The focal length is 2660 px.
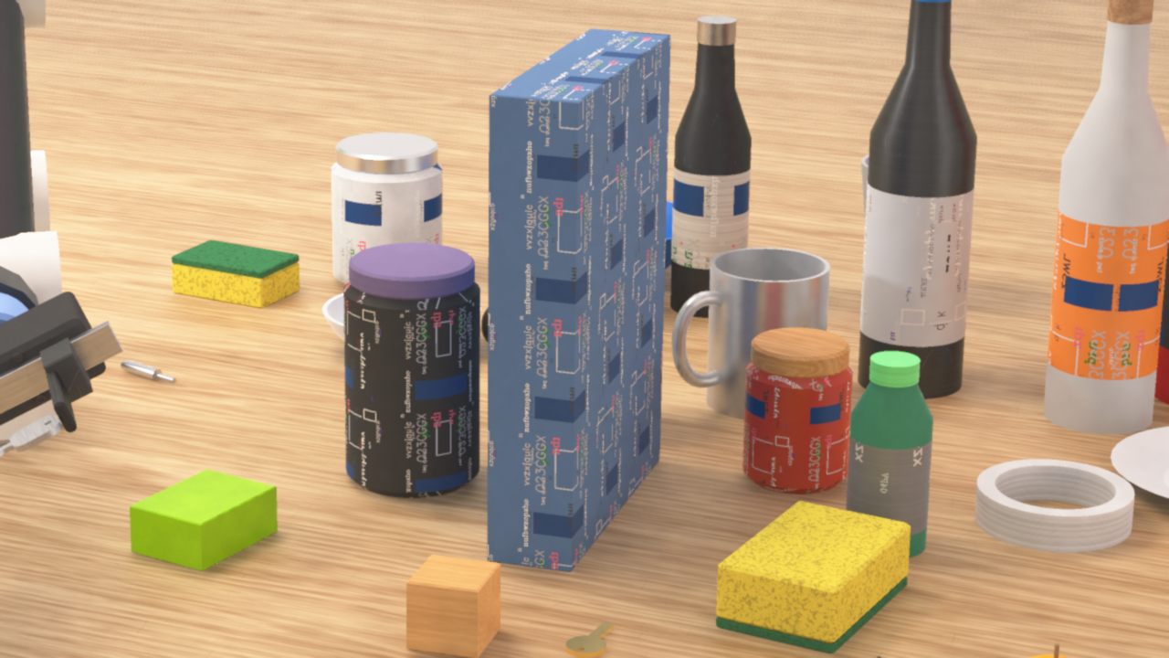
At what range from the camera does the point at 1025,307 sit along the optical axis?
212.4cm

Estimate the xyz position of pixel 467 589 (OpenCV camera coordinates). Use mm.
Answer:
(-65, 144, 1476)

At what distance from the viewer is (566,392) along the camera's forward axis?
1.570 meters

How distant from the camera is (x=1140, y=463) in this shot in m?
1.764

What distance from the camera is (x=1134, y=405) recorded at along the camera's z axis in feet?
6.058

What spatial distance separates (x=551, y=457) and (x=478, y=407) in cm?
15.3

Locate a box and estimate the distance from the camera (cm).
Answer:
[204,519], 159.5 cm

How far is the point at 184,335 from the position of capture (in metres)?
2.023

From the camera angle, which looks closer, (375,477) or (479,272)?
(375,477)

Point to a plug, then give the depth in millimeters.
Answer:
[145, 371], 1923 millimeters

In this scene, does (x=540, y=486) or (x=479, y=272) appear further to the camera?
(x=479, y=272)

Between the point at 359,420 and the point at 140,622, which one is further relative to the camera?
the point at 359,420

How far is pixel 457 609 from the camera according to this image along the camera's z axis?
4.857ft

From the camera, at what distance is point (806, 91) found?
2.838 metres

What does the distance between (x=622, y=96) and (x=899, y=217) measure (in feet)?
1.125

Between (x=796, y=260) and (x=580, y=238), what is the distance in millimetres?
388

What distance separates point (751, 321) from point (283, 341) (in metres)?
0.385

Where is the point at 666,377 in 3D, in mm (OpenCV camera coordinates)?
(60, 36, 1948)

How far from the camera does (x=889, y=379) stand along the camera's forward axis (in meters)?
1.607
